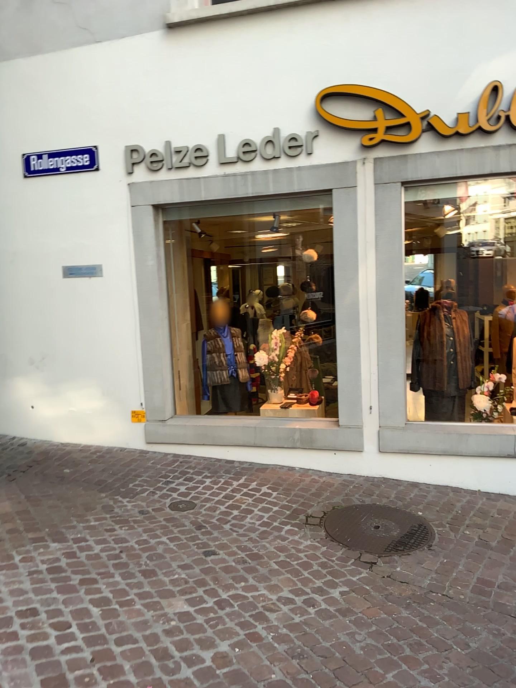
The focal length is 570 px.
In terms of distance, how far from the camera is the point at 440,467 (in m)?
4.46

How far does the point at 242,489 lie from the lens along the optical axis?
4.34 metres

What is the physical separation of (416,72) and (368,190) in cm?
90

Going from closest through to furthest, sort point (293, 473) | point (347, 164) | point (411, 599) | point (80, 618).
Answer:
1. point (80, 618)
2. point (411, 599)
3. point (347, 164)
4. point (293, 473)

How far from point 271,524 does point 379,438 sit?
1292mm

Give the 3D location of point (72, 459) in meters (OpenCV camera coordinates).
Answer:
(-1.59, 1.00, 4.87)

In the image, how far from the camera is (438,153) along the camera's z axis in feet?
13.9

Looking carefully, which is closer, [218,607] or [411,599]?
[218,607]

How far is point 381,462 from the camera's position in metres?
4.60

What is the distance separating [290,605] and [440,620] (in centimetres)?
71

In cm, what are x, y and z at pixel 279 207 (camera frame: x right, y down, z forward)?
(17, -113, 477)

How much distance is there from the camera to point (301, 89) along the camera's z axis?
14.6ft

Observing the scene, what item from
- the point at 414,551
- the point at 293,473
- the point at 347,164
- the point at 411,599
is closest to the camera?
the point at 411,599

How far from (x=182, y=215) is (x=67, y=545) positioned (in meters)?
2.90

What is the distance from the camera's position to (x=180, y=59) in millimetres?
4676

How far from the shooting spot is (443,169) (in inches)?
167

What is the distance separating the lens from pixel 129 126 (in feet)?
16.2

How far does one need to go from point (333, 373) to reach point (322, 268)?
912 millimetres

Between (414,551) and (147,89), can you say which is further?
(147,89)

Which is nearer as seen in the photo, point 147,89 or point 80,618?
point 80,618

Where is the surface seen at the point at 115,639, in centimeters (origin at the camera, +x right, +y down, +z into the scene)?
(-60, 124, 238)

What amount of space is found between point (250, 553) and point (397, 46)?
12.1ft

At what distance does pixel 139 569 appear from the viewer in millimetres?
3002
